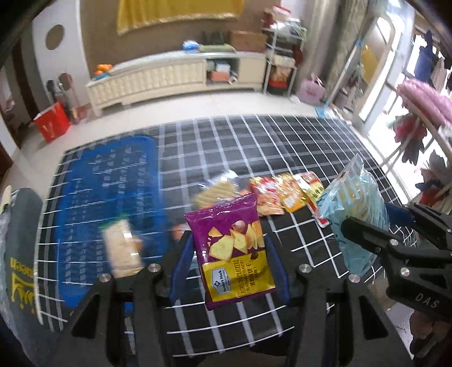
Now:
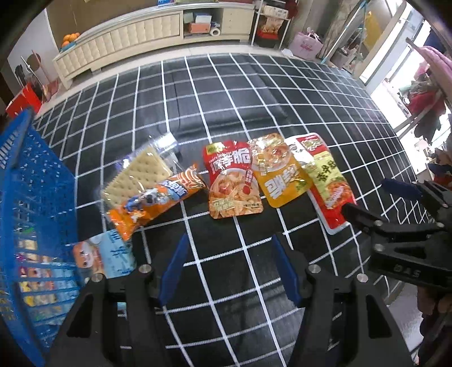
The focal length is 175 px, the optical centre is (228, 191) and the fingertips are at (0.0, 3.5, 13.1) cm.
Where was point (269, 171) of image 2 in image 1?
[286, 193]
